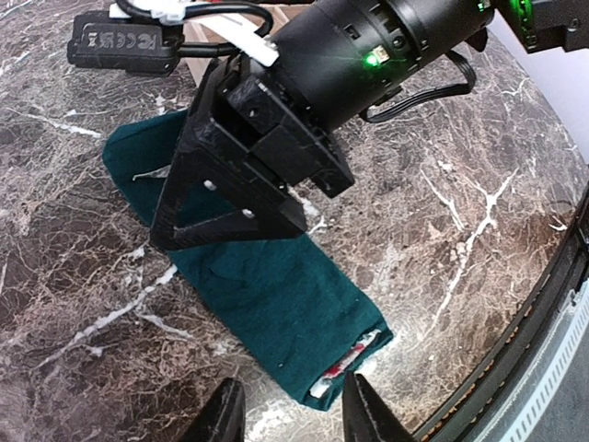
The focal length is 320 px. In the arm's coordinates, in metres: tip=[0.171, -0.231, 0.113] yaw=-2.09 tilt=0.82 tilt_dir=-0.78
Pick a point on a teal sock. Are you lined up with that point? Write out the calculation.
Teal sock: at (279, 294)
Where the gripper would land if lowered straight down: (248, 363)
Offset right in the image ≈ 0.020 m
Offset up in the image ≈ 0.046 m
Image right, in the arm's axes = (cos(yaw), sin(yaw)) = (cos(-2.09), sin(-2.09)) = (-0.496, -0.868)
Image up, in the arm's axes = (-sin(yaw), cos(yaw)) = (0.868, -0.496)
Move = offset right * image right + offset up * image up = 0.020 * (-0.496, -0.868) + 0.046 * (0.868, -0.496) = (0.030, -0.040) m
Goal = tip + move = (0.171, -0.231) + (0.030, -0.040) = (0.201, -0.271) m
Length of the move = sqrt(0.030^2 + (-0.040)^2) = 0.050 m
Lined up (within 0.02 m)? 0.050 >= 0.02, so no
